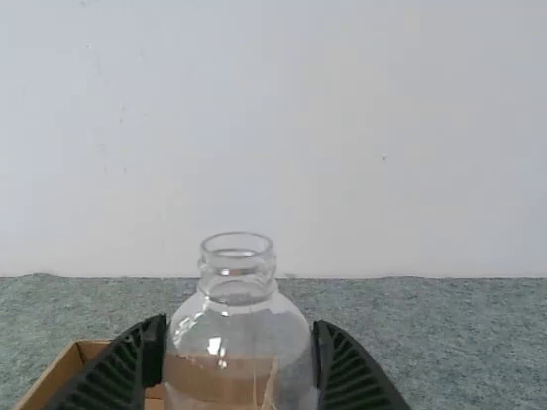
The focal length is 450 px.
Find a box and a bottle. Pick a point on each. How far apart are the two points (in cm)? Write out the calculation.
Box: pixel (78, 352), depth ≈ 33.4 cm
Bottle: pixel (242, 393), depth ≈ 11.1 cm
Gap across the image ≈ 12.9 cm
Depth gap = 33.4 - 11.1 = 22.3 cm
Distance = sqrt(gap across the image^2 + depth gap^2) = sqrt(12.9^2 + 22.3^2) = 25.8 cm
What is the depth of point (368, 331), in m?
0.408
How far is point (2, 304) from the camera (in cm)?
50.2
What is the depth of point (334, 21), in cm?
39.7
